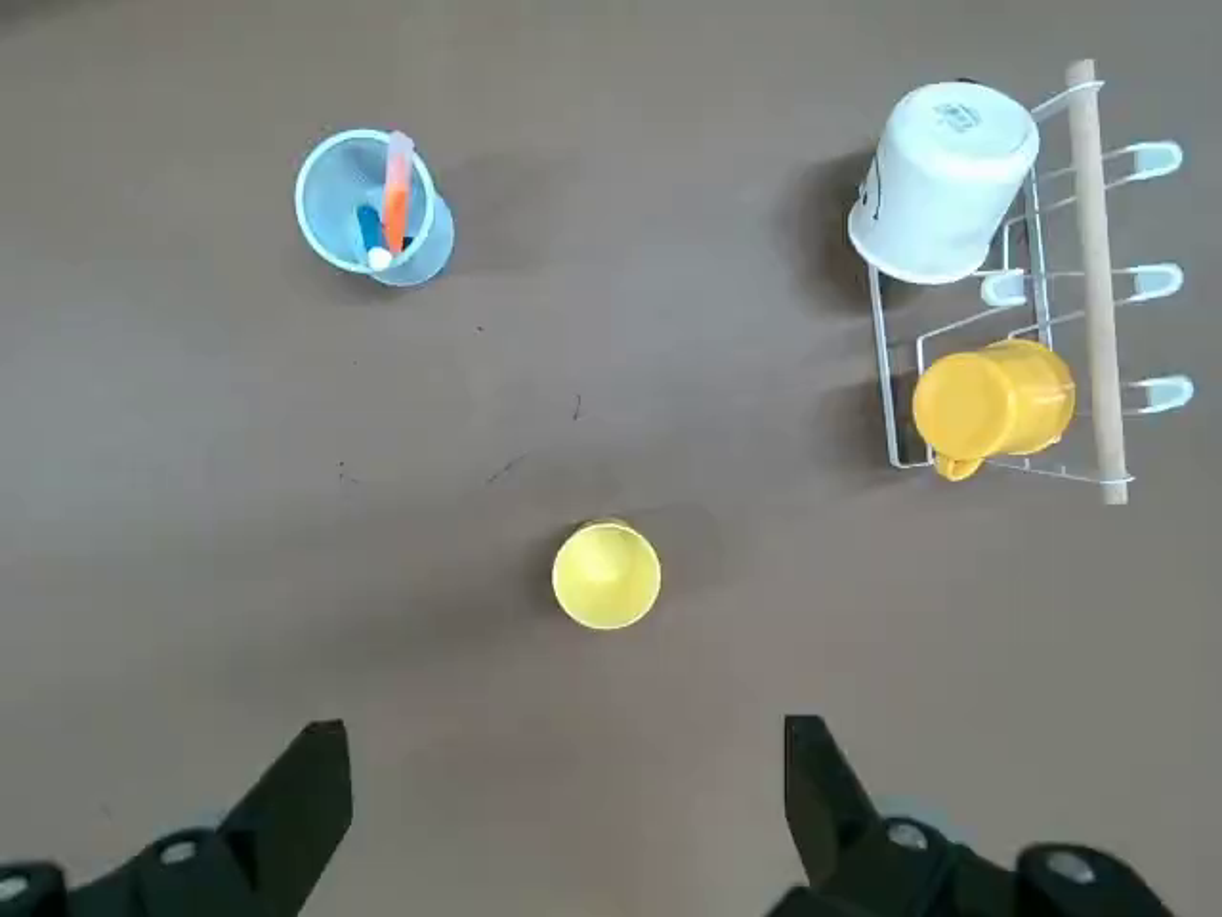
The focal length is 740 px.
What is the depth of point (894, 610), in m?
0.606
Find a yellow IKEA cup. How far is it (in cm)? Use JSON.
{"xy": [999, 400], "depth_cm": 42.7}
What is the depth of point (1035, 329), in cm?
57.8
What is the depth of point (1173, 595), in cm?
60.5
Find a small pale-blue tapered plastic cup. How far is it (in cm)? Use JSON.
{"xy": [340, 176], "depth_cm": 49.8}
